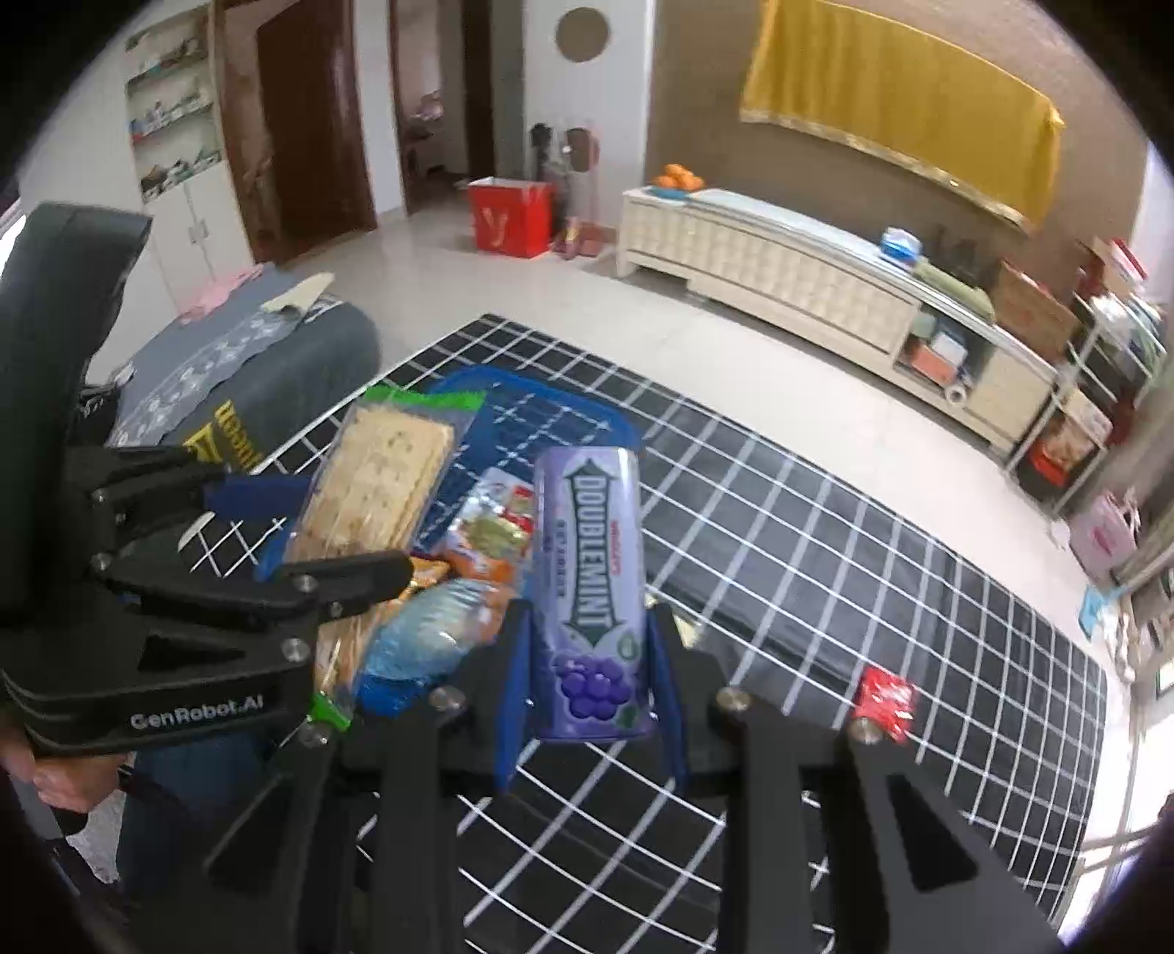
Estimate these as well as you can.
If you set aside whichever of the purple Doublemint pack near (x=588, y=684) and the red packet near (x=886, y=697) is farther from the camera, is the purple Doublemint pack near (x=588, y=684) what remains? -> yes
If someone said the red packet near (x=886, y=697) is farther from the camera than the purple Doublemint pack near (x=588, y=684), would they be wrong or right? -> right
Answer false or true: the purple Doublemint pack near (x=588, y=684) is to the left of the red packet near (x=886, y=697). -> true
